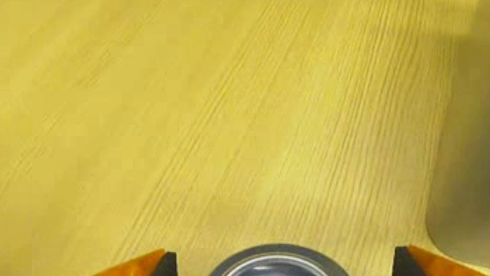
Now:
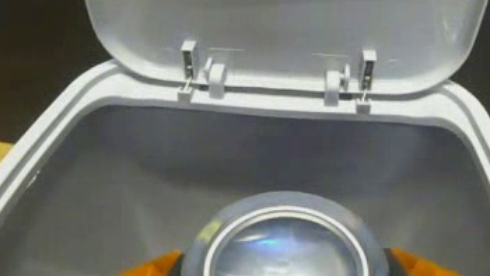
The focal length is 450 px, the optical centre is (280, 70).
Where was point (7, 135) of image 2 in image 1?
out of view
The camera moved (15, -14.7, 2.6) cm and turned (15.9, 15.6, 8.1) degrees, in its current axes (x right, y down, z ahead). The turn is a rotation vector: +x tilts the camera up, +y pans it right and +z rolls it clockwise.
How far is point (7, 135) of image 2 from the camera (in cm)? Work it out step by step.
Match in image 1: out of view, so can't triangulate
Estimated depth ≈ 52.4 cm
